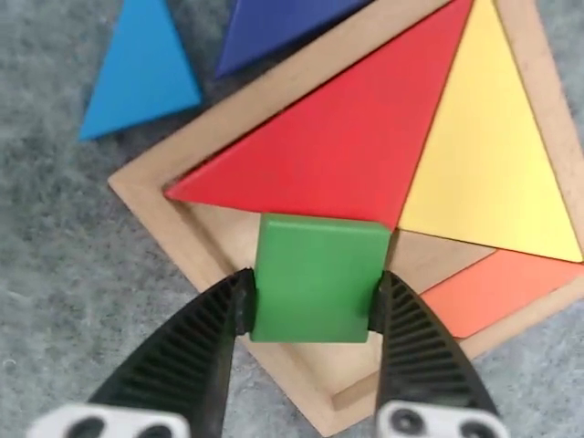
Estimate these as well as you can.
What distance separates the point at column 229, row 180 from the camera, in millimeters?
Around 119 millimeters.

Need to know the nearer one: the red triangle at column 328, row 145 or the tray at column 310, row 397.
The red triangle is in front.

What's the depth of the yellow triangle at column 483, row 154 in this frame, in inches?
Around 5.1 inches.

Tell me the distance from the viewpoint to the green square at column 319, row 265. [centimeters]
Its depth is about 12.2 centimeters.

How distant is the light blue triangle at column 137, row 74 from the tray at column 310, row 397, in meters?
My estimate is 0.123 meters.

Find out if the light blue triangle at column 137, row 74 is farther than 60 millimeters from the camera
Yes

